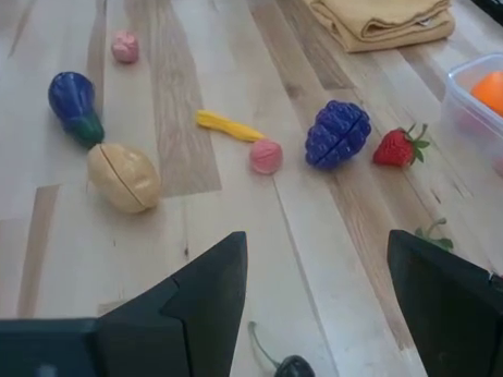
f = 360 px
Supposing the image were spun a quarter turn four times, would the eggplant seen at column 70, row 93 lie to the left or right of the strawberry seen at column 399, row 151?
Left.
Scanning the picture left to right like English text, which would you reach first, the strawberry seen at column 399, row 151 or the eggplant?
The eggplant.
